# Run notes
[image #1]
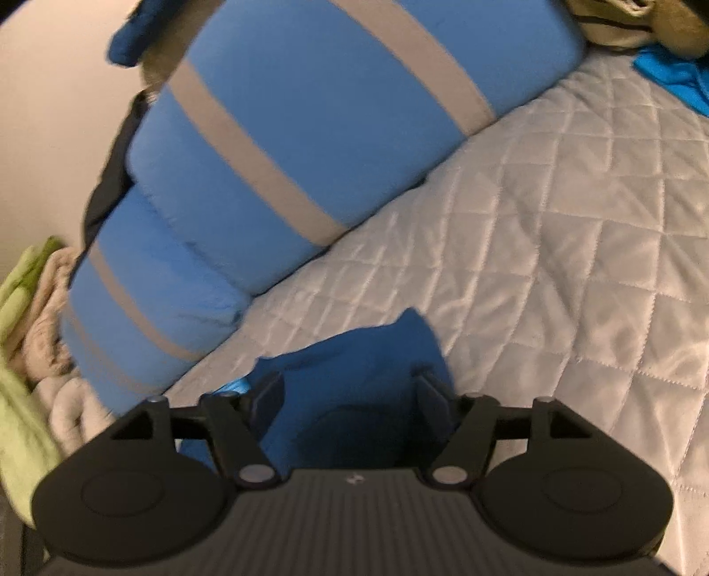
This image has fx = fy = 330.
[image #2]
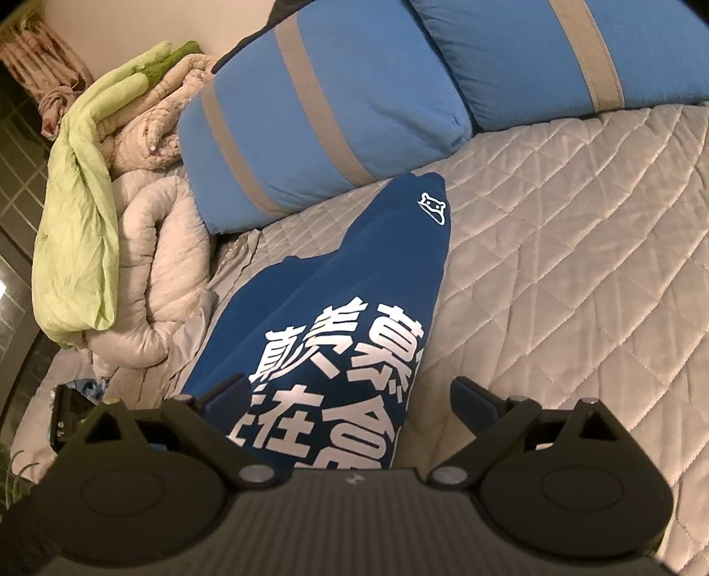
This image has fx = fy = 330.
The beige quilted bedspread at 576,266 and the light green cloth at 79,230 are 27 in apart.
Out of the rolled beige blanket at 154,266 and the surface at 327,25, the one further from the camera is the rolled beige blanket at 154,266.
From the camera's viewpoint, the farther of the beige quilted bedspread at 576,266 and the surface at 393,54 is the surface at 393,54.
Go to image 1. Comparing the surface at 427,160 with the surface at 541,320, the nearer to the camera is the surface at 541,320.
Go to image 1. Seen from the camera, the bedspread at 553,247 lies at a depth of 7 in.
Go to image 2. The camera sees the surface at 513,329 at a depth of 8 in.
